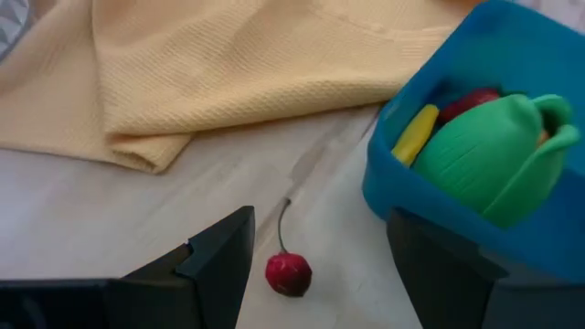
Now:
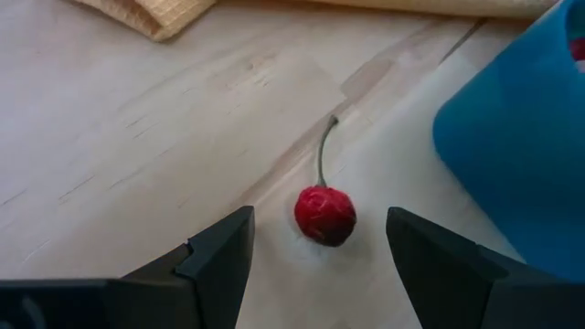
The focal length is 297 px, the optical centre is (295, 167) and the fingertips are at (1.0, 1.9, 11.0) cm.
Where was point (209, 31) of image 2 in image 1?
[190, 159]
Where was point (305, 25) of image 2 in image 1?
[256, 138]
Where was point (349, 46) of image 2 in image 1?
[290, 145]
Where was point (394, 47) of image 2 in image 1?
[323, 137]
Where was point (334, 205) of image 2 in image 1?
[291, 267]
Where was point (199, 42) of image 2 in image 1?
[184, 168]
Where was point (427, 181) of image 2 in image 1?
[368, 233]
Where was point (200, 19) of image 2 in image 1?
[182, 153]
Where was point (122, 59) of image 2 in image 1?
[133, 192]
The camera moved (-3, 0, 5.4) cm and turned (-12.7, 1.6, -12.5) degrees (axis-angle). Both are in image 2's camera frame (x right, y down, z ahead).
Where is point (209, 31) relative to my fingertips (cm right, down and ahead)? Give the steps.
Match in image 1: (190, 159)
Lens distortion: small
Without the rotation = (190, 159) rotated by (12.7, -1.6, 12.5) degrees = (188, 67)
Parallax in y = 67 - 31 = 36 px
Pixels from centre = 67 - 167 = -100 px
Depth = (focal length · move down - pixels from centre · move ahead) / parallax = (297 · 0 - (-100) · 5.4) / 36 = (0 - (-540)) / 36 = 540 / 36 = 15.0 cm
Right of the camera = (x - centre x) · depth / focal length = (209 - 295) · 15.0 / 297 = -4.3 cm
Down from the camera = (y - centre y) · depth / focal length = (31 - 167) · 15.0 / 297 = -6.9 cm
From the fingertips = (right, down, depth) - fingertips = (-4.3, -6.9, 15.0) - (1.0, 1.9, 11.0) = (-5.3, -8.8, 4.0) cm
Is that point where the fingertips would close? no
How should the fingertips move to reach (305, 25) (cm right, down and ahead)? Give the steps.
Match in image 1: (256, 138)
Lens distortion: small
Without the rotation = (256, 138) rotated by (12.7, -1.6, 12.5) degrees = (260, 60)
Parallax in x = 260 - 305 = -45 px
Pixels from centre = 260 - 295 = -35 px
Depth = (focal length · move right - pixels from centre · move ahead) / parallax = (297 · (-3) - (-35) · 5.4) / (-45) = (-891 - (-189)) / (-45) = -702 / (-45) = 15.6 cm
Right of the camera = (x - centre x) · depth / focal length = (305 - 295) · 15.6 / 297 = 0.5 cm
Down from the camera = (y - centre y) · depth / focal length = (25 - 167) · 15.6 / 297 = -7.5 cm
From the fingertips = (right, down, depth) - fingertips = (0.5, -7.5, 15.6) - (1.0, 1.9, 11.0) = (-0.5, -9.4, 4.6) cm
Is that point where the fingertips would close? no
